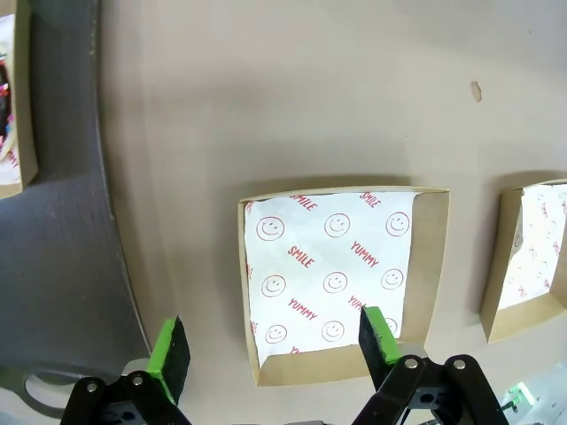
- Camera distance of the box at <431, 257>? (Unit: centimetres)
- Maybe 20.8 cm.
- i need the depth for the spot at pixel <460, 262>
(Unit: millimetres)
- I'd estimate 236 mm.
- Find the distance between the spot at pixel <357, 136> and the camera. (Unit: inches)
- Its depth is about 7.9 in.
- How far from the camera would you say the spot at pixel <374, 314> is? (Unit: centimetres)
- Maybe 12.4 cm.
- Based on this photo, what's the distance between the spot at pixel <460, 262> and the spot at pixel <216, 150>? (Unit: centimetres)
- 20.8 cm
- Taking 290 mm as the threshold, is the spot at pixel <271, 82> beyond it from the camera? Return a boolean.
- False
